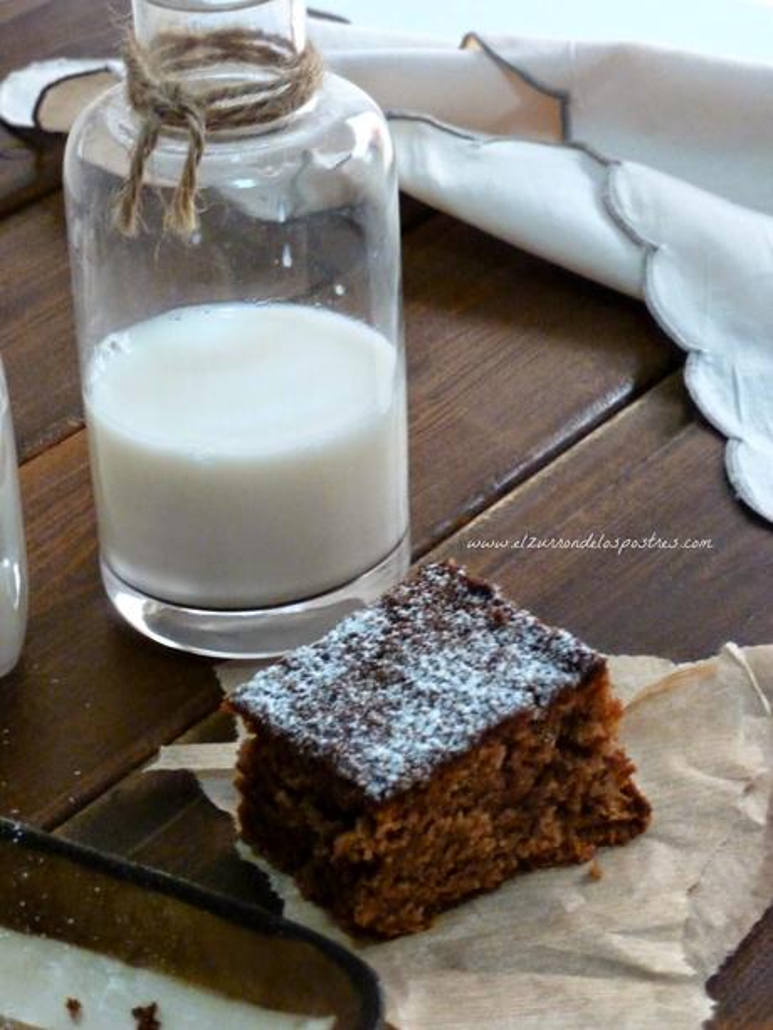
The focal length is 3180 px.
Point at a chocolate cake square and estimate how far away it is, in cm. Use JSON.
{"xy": [431, 755], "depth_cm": 57.7}
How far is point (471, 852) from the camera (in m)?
0.592
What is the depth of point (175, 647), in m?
0.666
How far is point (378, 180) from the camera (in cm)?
65.7
